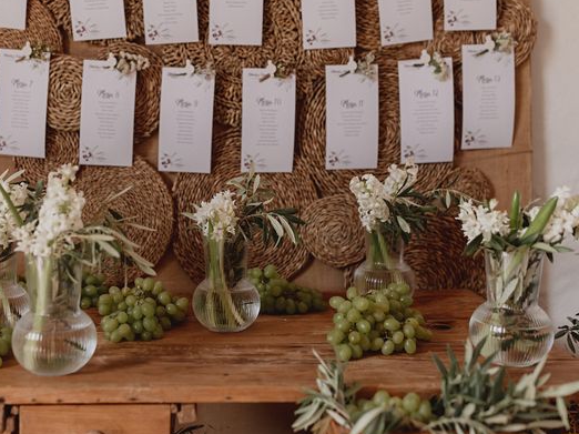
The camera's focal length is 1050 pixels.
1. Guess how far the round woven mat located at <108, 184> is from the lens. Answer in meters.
about 2.04 metres
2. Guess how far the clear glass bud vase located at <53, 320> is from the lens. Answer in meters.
about 1.61 metres
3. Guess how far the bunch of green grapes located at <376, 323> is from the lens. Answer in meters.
about 1.74 metres
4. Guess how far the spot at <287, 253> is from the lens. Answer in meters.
about 2.08 metres
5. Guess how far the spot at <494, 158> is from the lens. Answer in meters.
about 2.08 metres
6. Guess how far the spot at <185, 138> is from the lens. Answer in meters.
about 2.04 metres
